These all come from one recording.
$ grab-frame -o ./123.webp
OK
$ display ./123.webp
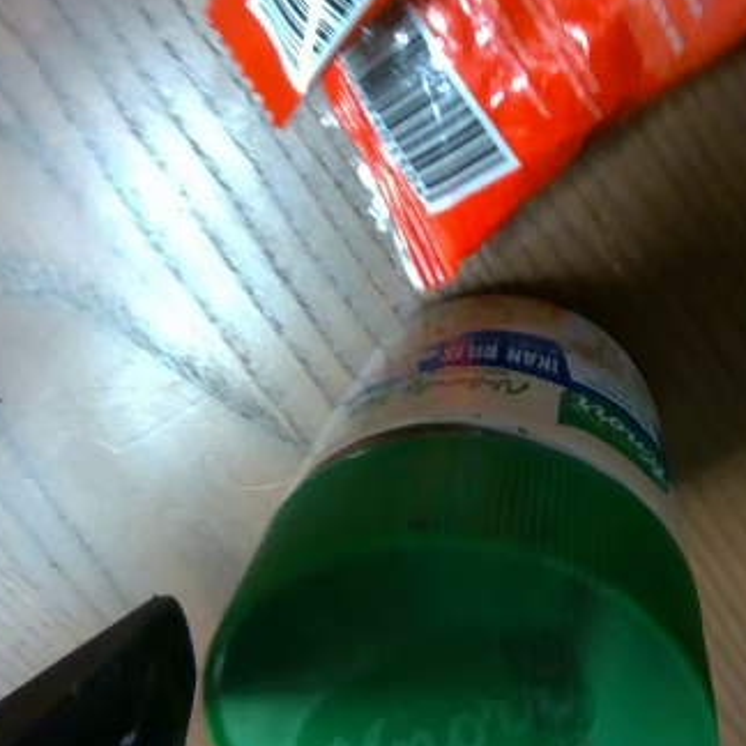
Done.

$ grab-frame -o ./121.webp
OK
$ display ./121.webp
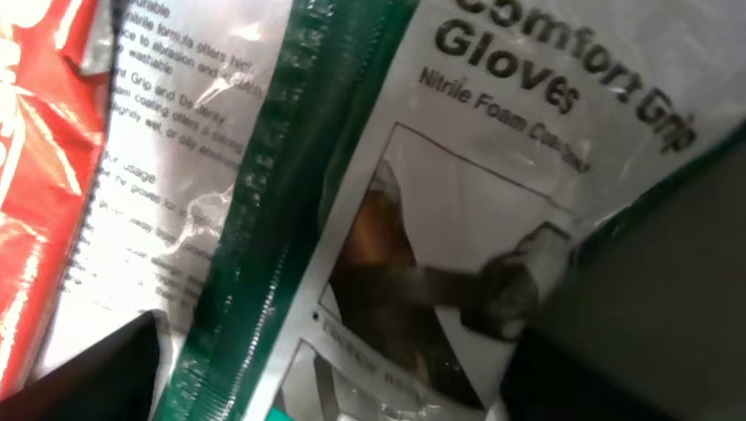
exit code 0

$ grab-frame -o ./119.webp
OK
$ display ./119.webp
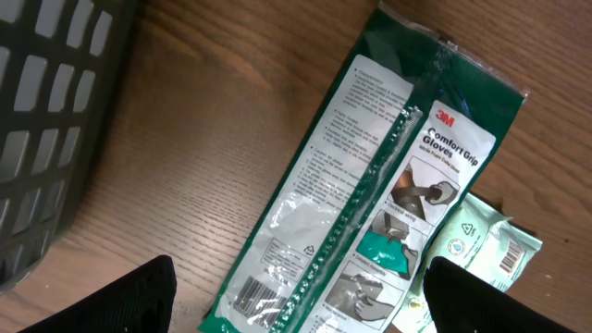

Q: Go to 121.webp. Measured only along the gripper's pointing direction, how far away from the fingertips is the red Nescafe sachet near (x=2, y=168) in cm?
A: 0.9 cm
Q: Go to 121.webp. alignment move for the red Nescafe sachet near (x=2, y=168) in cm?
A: 6.5 cm to the left, then 3.6 cm up
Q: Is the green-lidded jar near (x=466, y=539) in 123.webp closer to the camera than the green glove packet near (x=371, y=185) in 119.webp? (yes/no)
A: yes
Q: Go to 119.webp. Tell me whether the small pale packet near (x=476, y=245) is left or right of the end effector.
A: right
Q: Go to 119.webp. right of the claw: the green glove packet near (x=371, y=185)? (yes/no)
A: yes
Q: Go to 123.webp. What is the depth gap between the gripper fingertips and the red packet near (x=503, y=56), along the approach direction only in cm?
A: 4.5 cm
